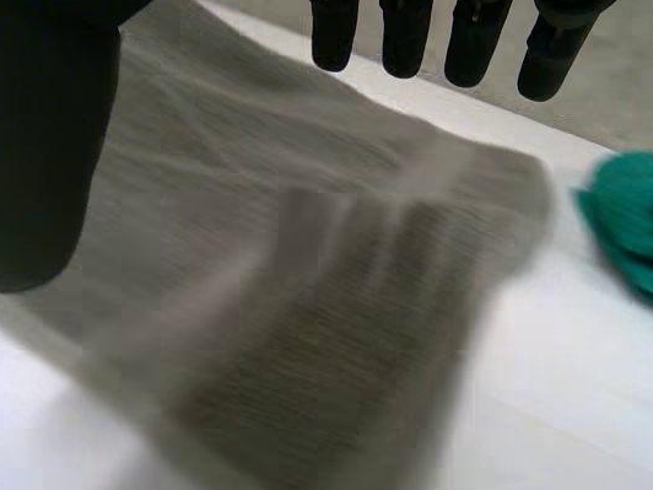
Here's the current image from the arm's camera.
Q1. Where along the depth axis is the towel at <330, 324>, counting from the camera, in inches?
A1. 7.8

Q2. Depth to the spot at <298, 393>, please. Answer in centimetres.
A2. 16.9

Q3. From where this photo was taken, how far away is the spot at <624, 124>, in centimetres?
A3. 61.0

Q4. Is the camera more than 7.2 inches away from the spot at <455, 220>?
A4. Yes

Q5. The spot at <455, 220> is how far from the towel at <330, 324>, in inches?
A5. 5.5

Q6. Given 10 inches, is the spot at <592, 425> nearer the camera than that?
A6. Yes

